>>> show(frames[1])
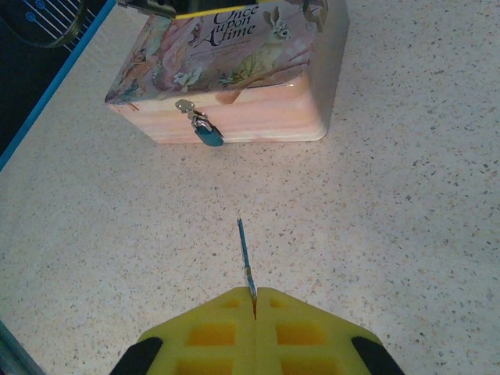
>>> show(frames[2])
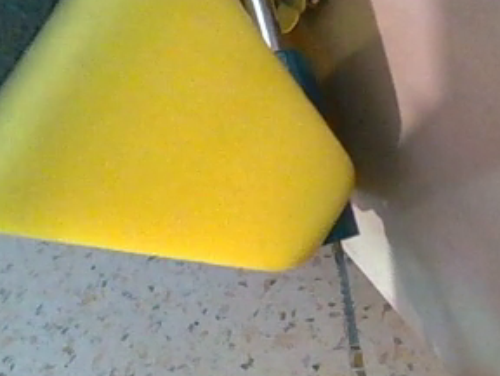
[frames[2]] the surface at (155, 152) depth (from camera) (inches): 3
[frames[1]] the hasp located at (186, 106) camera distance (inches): 12
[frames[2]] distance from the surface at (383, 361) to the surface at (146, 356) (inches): 3
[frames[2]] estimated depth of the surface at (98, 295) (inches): 9
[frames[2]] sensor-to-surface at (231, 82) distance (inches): 3
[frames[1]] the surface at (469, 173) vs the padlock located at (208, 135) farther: padlock located at (208, 135)
